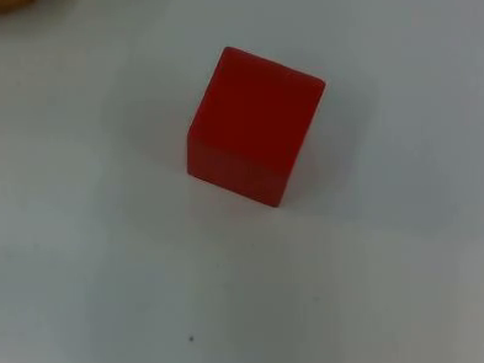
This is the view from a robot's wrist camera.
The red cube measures 49 mm across.
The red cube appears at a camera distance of 328 mm.
